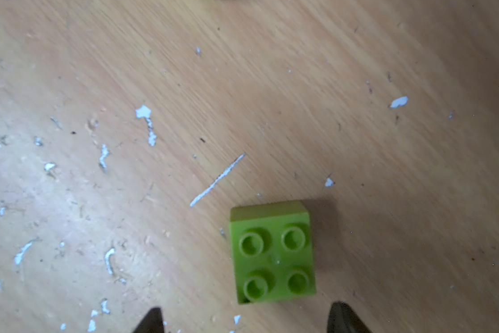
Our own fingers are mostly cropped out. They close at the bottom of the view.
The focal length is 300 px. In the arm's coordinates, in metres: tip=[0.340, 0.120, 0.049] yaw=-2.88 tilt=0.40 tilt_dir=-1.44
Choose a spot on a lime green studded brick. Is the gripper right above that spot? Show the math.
Lime green studded brick: pixel (270, 229)
Going straight down, the gripper lands at: (240, 289)
Gap right in the image ≈ 0.012 m
Gap up in the image ≈ 0.021 m
Image right, in the arm's axes = (cos(yaw), sin(yaw)) = (cos(-2.88), sin(-2.88)) = (-0.966, -0.259)
Image up, in the arm's axes = (-sin(yaw), cos(yaw)) = (0.259, -0.966)
Move = gap right * image right + gap up * image up = 0.012 * (-0.966, -0.259) + 0.021 * (0.259, -0.966) = (-0.006, -0.023) m
New position = tip + move = (0.340, 0.120) + (-0.006, -0.023) = (0.334, 0.097) m
Length of the move = sqrt((-0.006)^2 + (-0.023)^2) = 0.024 m
Lined up (within 0.02 m)? 0.024 >= 0.02, so no
